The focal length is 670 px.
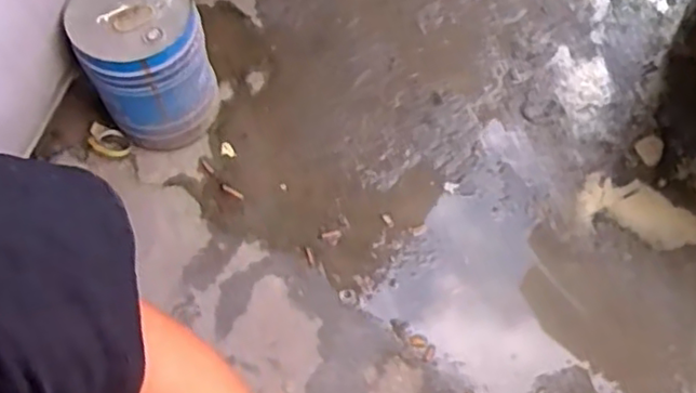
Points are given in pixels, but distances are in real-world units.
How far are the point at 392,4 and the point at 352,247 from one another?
75.9cm

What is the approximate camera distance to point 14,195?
317 mm

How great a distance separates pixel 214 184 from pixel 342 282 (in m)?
0.409

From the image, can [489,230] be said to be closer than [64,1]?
No

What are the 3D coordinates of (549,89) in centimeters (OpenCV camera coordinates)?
(53.4, -28.4, 178.7)

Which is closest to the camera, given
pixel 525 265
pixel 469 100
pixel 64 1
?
pixel 64 1

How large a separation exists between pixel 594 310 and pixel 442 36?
81.8 centimetres

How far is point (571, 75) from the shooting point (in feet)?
5.962

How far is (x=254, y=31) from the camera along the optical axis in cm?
193.2

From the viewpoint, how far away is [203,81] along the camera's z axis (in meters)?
1.580

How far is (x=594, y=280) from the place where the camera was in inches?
63.11

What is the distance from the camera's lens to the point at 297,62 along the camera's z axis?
1864mm

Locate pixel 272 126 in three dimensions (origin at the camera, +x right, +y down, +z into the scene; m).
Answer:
(-0.198, -0.185, 1.763)

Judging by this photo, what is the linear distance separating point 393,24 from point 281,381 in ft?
3.374

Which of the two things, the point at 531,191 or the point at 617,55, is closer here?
the point at 531,191

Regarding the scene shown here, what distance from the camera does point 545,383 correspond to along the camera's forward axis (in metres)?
1.517

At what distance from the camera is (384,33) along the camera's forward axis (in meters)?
1.900

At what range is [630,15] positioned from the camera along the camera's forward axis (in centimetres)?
189.9

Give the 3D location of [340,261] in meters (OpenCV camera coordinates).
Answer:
(-0.017, 0.155, 1.619)

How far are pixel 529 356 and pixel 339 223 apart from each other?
20.87 inches

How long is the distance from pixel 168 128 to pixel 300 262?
1.510 ft

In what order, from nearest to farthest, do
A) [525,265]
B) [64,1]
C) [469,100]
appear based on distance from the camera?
[64,1] → [525,265] → [469,100]
